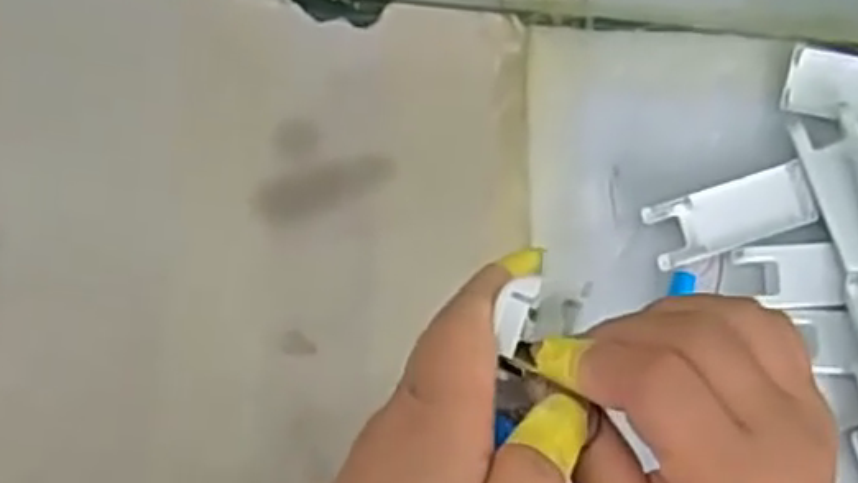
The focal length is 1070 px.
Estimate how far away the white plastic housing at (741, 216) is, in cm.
65.0
